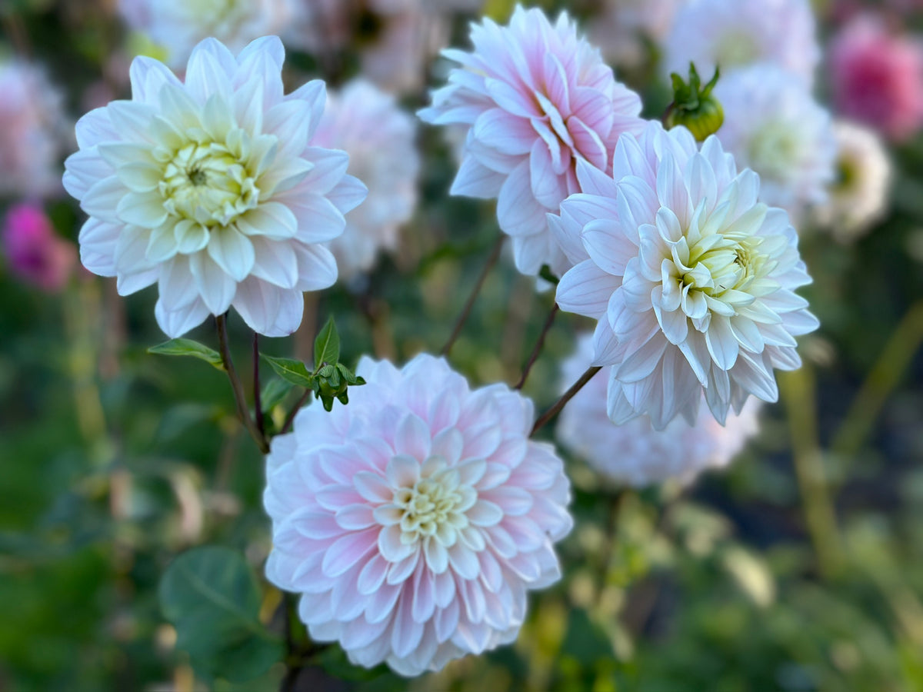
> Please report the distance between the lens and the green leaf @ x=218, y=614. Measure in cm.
46.1 centimeters
